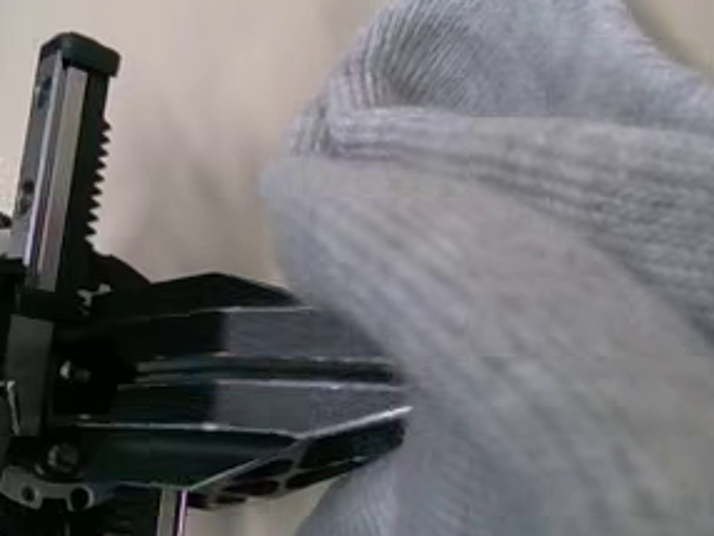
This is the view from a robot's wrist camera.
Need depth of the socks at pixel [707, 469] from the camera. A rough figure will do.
about 7 centimetres
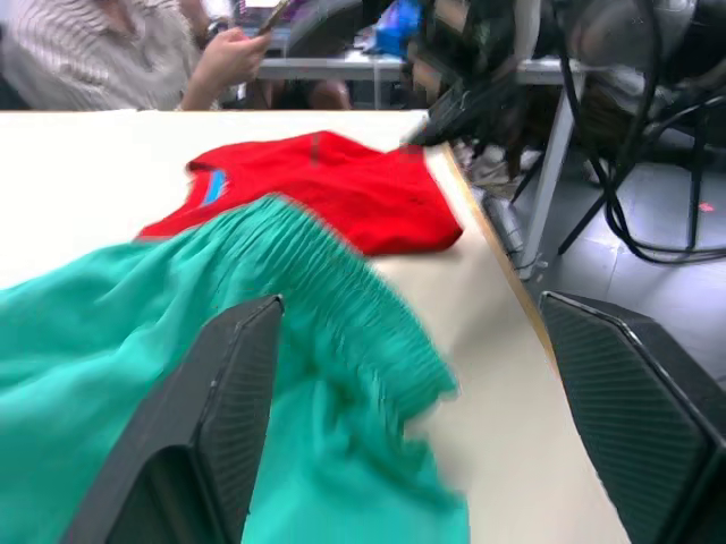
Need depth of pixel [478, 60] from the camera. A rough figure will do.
about 23 centimetres
